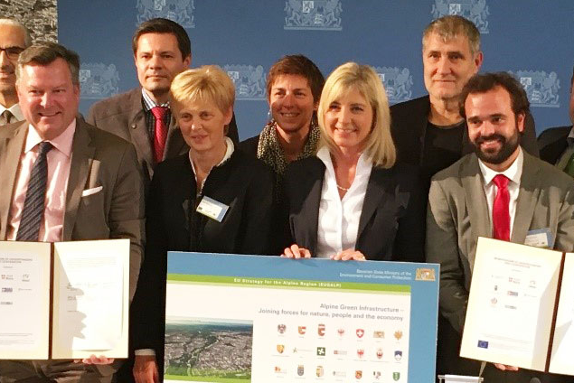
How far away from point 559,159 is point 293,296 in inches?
70.9

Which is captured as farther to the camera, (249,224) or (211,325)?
(249,224)

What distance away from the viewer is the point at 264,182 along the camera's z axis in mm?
3503

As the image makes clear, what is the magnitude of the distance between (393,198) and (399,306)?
630mm

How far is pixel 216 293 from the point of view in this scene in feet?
9.58

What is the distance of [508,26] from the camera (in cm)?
455

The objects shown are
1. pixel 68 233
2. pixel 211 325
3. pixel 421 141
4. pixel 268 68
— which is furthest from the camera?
pixel 268 68

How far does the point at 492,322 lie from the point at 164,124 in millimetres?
1990

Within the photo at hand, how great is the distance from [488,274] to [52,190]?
5.63 feet

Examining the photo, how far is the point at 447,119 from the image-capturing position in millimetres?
4039

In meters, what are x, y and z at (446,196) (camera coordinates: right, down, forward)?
(0.60, 0.02, 3.30)

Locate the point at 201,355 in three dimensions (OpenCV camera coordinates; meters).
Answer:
(-0.28, 0.54, 2.93)

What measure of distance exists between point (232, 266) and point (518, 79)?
2273 mm

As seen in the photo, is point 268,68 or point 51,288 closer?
point 51,288

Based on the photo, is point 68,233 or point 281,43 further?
point 281,43

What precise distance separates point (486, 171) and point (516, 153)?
14cm

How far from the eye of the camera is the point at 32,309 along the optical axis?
306 centimetres

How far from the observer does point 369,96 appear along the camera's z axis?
3.36 meters

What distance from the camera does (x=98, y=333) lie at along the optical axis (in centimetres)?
303

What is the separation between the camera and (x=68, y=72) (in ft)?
11.5

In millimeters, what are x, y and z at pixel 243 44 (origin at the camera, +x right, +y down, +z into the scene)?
(-229, -785, 4782)

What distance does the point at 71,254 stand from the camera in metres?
3.05

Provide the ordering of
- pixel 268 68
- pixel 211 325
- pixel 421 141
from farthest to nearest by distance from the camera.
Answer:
pixel 268 68 > pixel 421 141 > pixel 211 325
